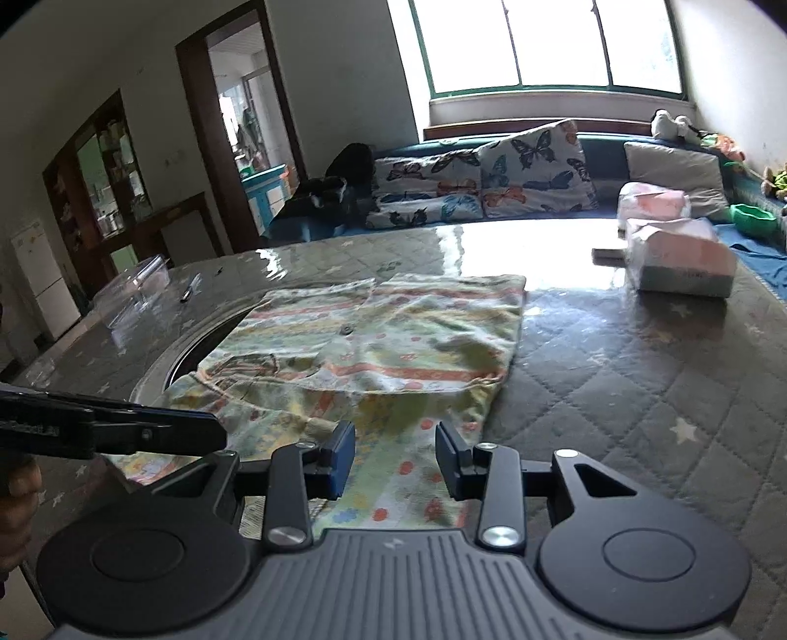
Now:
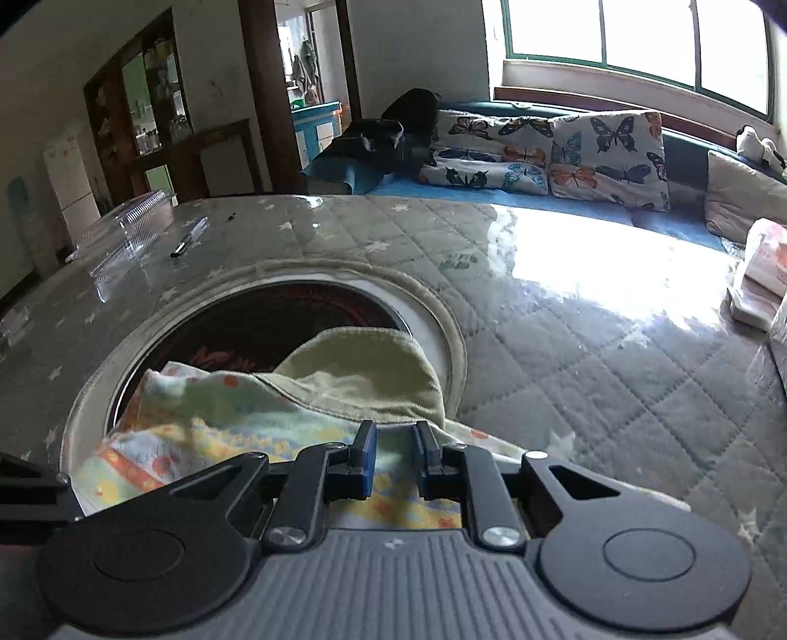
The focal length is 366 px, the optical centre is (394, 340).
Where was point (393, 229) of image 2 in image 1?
[344, 257]
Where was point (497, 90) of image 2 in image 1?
[426, 131]
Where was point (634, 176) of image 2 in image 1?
[559, 183]
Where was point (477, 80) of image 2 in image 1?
[406, 125]
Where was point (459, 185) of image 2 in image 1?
[403, 225]
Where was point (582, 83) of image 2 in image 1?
[502, 109]
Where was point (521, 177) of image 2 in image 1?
[456, 208]
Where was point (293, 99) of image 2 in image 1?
[241, 168]
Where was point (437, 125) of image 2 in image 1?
[375, 174]
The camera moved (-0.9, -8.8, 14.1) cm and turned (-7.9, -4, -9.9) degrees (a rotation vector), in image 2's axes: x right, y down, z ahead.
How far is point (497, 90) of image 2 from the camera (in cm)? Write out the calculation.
In image 1: (426, 131)
Lens distortion: too large to triangulate
Depth by eye ≈ 171.9 cm
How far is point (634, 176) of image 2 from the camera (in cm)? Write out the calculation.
In image 1: (559, 183)
Lens distortion: too large to triangulate
Depth by eye ≈ 125.2 cm
